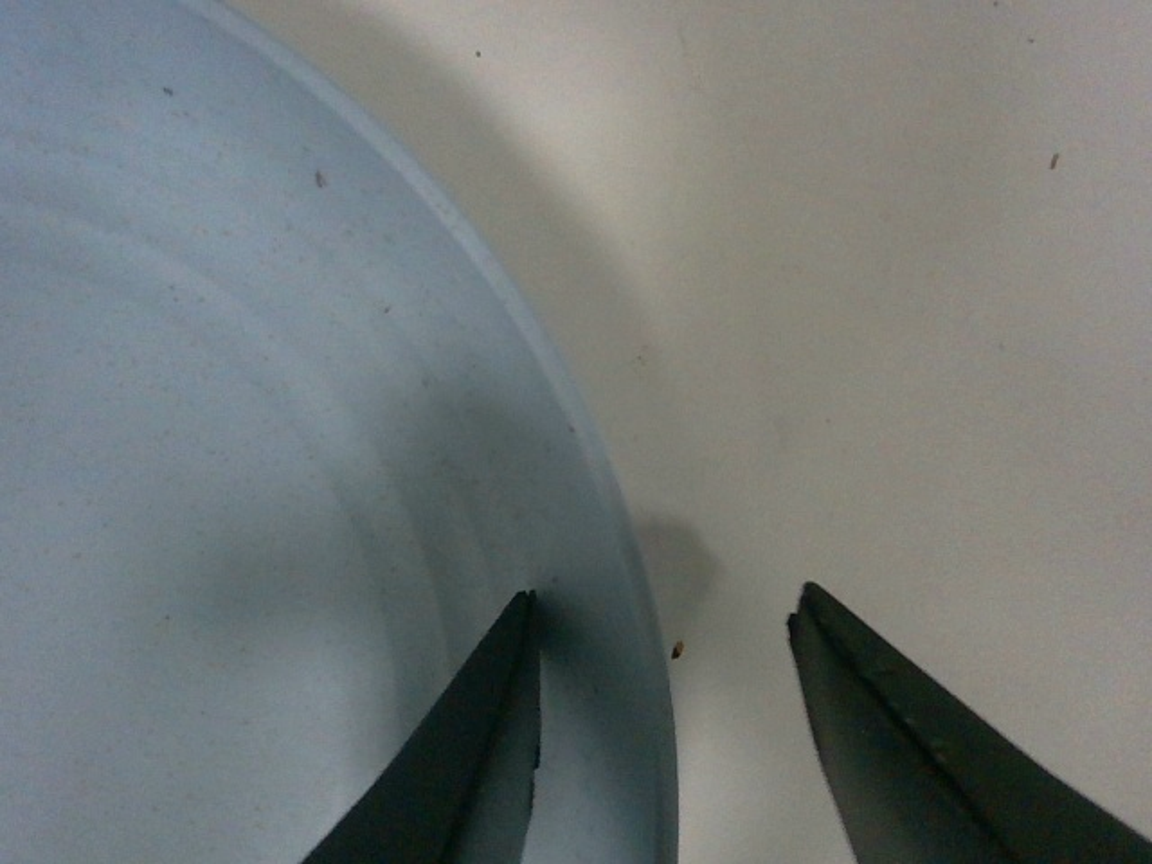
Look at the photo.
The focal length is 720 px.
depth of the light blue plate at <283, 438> Around 9.7 cm.
